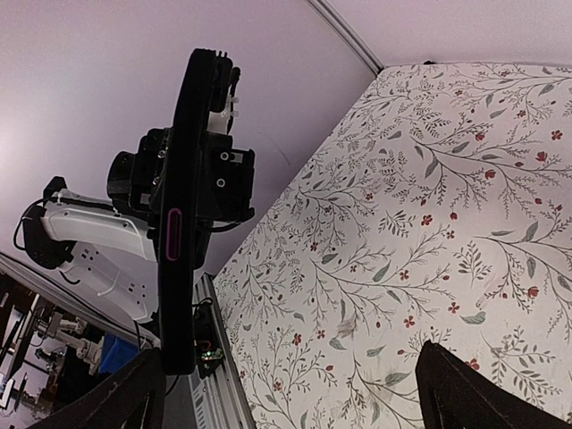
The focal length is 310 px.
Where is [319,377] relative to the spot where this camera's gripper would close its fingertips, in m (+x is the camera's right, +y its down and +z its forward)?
(0.040, 0.160, 0.260)

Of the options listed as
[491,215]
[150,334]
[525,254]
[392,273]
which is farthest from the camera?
[150,334]

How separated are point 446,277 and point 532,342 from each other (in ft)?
0.416

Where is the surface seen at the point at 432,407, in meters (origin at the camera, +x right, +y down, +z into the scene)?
(0.048, 0.064, 0.079)

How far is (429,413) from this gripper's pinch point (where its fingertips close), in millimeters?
50

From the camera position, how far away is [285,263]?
1.815 ft

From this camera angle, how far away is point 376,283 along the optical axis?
0.377 m

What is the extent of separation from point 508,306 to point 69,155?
818mm

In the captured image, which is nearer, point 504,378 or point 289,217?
point 504,378

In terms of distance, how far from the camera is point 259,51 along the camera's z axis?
650 mm

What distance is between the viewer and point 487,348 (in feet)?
0.745

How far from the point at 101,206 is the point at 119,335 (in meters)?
0.593

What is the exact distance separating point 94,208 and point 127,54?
16.15 inches

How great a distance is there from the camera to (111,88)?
0.558 m

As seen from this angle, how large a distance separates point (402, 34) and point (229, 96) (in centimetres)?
52.2

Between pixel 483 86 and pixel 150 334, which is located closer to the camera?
pixel 483 86

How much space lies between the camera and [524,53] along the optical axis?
1.164ft

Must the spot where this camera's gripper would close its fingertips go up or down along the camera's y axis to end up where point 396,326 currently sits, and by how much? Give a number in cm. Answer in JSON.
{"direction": "down", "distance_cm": 7.9}

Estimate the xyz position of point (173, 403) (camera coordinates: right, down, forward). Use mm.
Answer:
(-249, 418, 548)

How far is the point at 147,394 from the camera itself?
78 mm

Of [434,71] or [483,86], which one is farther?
[434,71]

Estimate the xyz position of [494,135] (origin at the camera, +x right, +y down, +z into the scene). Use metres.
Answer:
(0.287, -0.107, 0.346)

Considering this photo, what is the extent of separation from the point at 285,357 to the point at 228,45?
0.645m

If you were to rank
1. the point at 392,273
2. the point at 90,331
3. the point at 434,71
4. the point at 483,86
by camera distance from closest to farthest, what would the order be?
the point at 392,273
the point at 483,86
the point at 434,71
the point at 90,331

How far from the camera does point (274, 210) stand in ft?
2.289

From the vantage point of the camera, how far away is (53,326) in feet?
2.440

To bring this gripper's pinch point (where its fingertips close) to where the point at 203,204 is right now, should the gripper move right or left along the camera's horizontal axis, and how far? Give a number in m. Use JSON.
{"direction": "left", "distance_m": 0.060}
